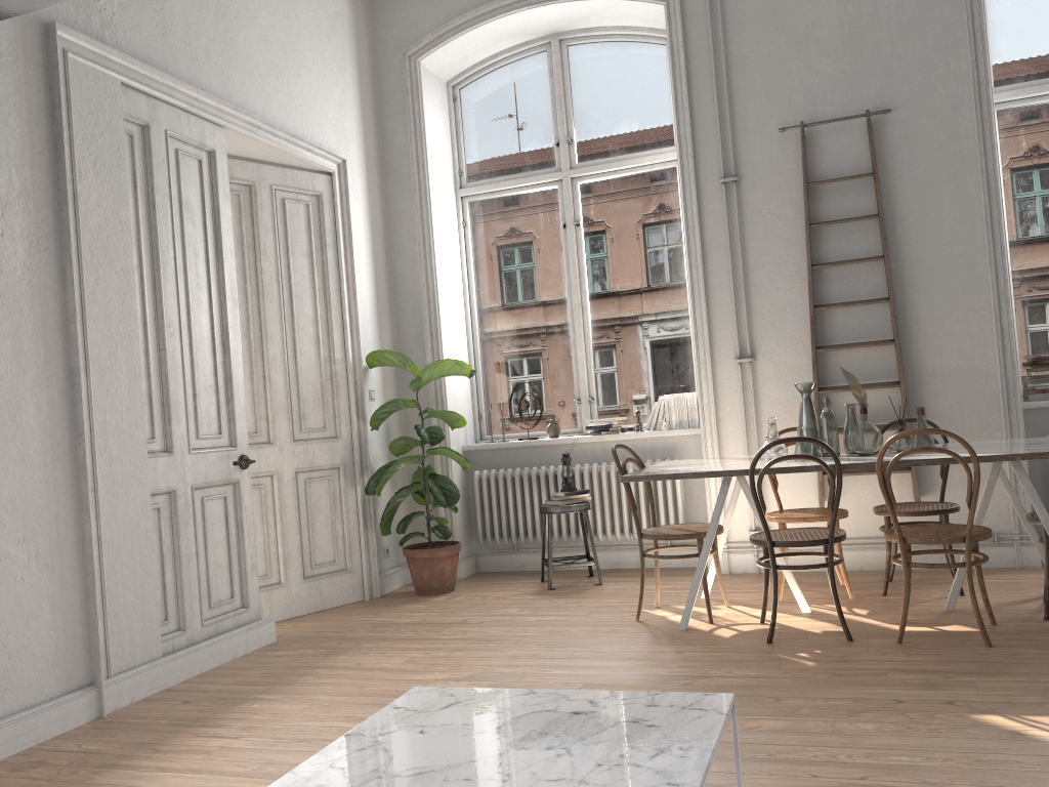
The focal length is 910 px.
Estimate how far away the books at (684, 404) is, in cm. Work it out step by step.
Edge pixels: (684, 393), (684, 429)
Real span: about 24.5 cm
Apparent span = 429 - 393 = 36 px
Depth = focal length * real span / apparent span = 910 * 24.5 / 36 = 619.3 cm
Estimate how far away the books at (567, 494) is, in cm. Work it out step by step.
Edge pixels: (550, 496), (589, 492)
Real span: about 26.1 cm
Apparent span = sqrt((589 - 550)^2 + (496 - 492)^2) = 39 px
Depth = focal length * real span / apparent span = 910 * 26.1 / 39 = 609.0 cm
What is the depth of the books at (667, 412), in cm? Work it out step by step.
Edge pixels: (668, 394), (665, 430)
Real span: about 25.0 cm
Apparent span = sqrt((668 - 665)^2 + (430 - 394)^2) = 36 px
Depth = focal length * real span / apparent span = 910 * 25.0 / 36 = 631.9 cm
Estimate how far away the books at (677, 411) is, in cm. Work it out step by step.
Edge pixels: (674, 394), (676, 429)
Real span: about 24.2 cm
Apparent span = sqrt((676 - 674)^2 + (429 - 394)^2) = 35 px
Depth = focal length * real span / apparent span = 910 * 24.2 / 35 = 629.2 cm
